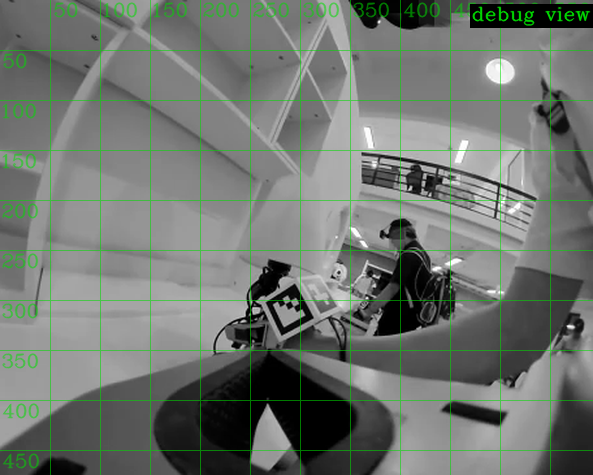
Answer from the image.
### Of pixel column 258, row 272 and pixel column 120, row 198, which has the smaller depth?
Pixel column 120, row 198

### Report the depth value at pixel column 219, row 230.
Approximately 76.4 cm

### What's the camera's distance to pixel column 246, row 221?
Approximately 89.2 cm

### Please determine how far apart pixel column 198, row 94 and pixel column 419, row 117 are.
Approximately 589.6 cm

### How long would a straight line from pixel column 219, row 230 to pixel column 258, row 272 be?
Approximately 24.2 cm

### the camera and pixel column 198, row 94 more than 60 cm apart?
Nope

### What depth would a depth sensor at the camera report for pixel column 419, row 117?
Approximately 433.5 cm

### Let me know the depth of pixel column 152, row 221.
Approximately 50.9 cm

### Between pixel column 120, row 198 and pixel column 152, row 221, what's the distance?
Approximately 12.4 cm

